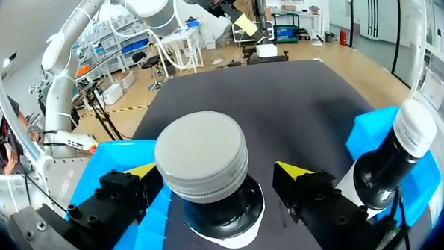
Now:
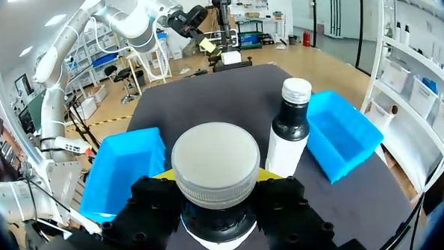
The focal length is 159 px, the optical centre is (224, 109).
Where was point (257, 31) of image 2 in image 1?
[293, 25]
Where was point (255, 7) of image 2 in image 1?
[291, 0]
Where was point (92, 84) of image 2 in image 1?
[120, 70]
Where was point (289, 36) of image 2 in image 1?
[326, 33]
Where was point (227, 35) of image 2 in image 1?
[264, 26]
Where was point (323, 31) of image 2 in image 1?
[359, 31]
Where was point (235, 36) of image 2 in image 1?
[271, 28]
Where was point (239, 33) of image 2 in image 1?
[275, 26]
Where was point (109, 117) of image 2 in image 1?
[134, 104]
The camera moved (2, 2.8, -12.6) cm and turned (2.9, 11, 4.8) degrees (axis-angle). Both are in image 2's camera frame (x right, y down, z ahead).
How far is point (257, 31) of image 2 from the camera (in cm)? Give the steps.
Same point in image 1: (293, 25)
Lens distortion: too large to triangulate
Estimated depth ≈ 390.8 cm
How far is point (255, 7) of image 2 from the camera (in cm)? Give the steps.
Same point in image 1: (291, 0)
Lens distortion: too large to triangulate
Estimated depth ≈ 381.0 cm
